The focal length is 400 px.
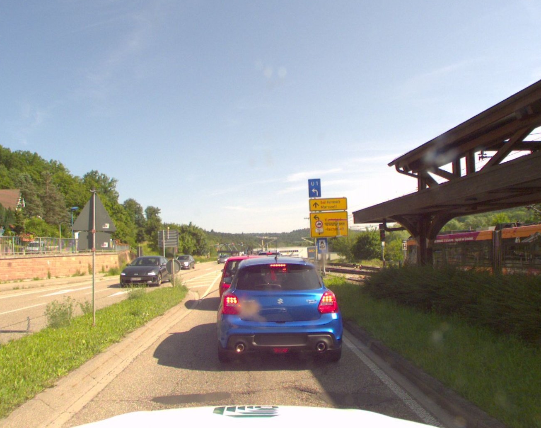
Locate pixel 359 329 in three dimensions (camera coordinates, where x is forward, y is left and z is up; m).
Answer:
(7.26, -1.59, -2.08)

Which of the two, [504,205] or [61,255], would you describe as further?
[61,255]

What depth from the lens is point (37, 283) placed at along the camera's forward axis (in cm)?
2050

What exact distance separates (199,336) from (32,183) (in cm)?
7712

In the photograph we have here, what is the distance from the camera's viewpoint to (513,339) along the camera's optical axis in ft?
19.0

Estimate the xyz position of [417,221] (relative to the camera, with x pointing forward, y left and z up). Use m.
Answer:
(13.31, -4.65, -0.29)

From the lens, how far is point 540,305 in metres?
5.70

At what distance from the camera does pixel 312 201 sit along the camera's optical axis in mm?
19638

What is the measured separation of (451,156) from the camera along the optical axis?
1165 centimetres

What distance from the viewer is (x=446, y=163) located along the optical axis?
12486 millimetres

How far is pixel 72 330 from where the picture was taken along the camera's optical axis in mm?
6794

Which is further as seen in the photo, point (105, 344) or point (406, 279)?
point (406, 279)

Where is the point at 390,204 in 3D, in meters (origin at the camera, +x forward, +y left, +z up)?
(11.98, -3.39, 0.21)

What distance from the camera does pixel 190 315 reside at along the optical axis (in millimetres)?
9781

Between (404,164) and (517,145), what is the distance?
13.1 feet

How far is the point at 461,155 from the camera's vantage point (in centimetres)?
1172

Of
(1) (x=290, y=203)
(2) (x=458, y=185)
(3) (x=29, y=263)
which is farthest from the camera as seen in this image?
(3) (x=29, y=263)

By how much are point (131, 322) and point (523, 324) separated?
21.7ft

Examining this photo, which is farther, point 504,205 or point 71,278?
point 71,278

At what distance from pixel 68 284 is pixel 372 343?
64.4 feet

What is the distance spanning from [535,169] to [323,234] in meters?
12.9

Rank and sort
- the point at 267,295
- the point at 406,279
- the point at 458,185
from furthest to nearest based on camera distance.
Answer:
1. the point at 406,279
2. the point at 458,185
3. the point at 267,295

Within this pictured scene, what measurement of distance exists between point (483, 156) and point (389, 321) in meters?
9.13
